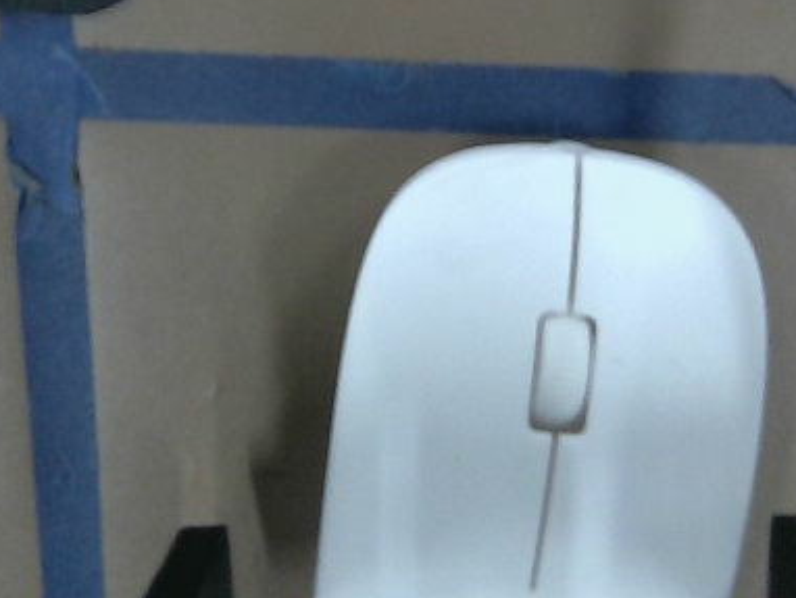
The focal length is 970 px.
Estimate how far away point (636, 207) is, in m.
0.127
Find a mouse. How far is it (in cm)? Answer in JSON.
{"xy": [546, 417], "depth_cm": 12.8}
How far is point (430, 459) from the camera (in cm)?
12.8
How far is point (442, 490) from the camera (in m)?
0.129
